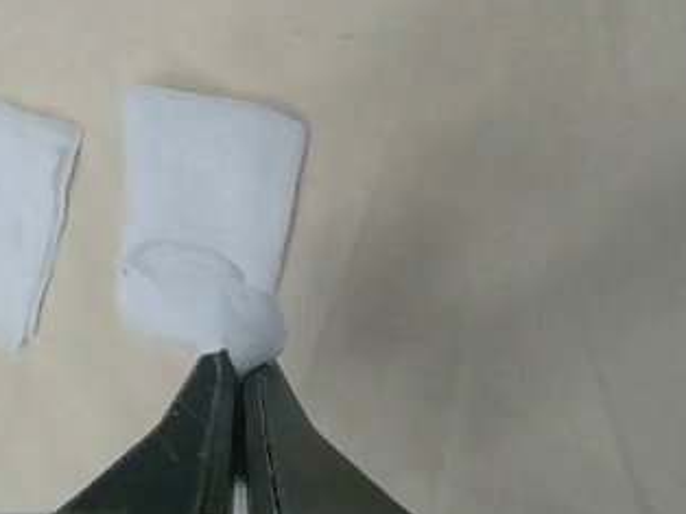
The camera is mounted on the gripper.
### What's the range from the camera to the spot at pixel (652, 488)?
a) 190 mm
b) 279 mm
a) 190 mm

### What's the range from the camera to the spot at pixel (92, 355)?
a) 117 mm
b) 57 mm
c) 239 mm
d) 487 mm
c) 239 mm

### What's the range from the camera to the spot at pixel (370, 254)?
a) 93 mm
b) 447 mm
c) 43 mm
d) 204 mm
d) 204 mm

